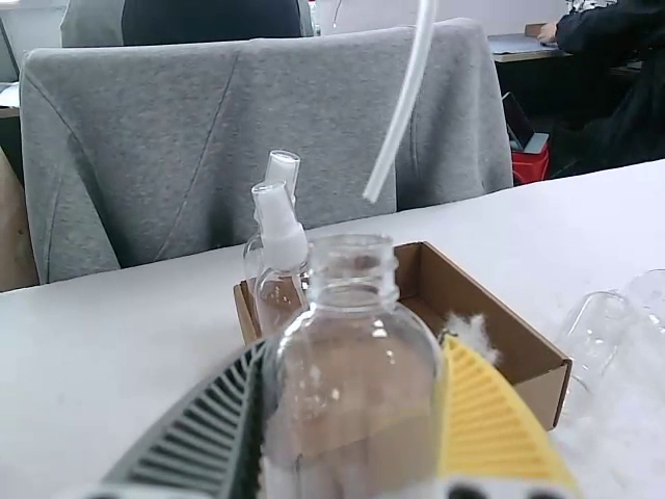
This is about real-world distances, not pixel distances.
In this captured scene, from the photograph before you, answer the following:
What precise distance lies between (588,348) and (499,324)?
7.0cm

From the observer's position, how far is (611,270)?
1.289ft

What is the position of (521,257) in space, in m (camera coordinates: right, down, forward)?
(0.168, 0.006, 0.423)

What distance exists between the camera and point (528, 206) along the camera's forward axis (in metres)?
0.511

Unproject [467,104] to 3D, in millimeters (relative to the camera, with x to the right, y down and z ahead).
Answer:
(152, -167, 536)

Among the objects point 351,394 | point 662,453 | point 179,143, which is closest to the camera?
point 351,394

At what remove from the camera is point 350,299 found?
105mm

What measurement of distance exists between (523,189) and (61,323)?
49.5cm

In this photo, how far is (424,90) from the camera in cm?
52.1

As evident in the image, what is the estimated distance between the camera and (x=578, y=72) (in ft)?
6.141

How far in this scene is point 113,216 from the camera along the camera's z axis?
47.7 cm

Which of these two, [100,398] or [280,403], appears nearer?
[280,403]

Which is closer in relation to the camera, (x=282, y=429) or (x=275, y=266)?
(x=282, y=429)

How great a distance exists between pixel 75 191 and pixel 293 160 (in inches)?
11.24

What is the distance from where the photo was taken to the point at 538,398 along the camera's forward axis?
9.99 inches

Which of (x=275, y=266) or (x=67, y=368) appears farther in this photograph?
(x=67, y=368)

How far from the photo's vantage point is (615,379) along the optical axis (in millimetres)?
292

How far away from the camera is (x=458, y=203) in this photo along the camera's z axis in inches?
21.15

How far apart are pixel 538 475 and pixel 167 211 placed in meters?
0.457

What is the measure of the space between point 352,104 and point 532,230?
0.219 meters

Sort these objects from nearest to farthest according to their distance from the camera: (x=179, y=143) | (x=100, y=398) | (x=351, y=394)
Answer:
(x=351, y=394)
(x=100, y=398)
(x=179, y=143)

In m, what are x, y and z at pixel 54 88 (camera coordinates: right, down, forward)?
(-0.245, -0.142, 0.412)

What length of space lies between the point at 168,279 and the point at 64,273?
0.113m
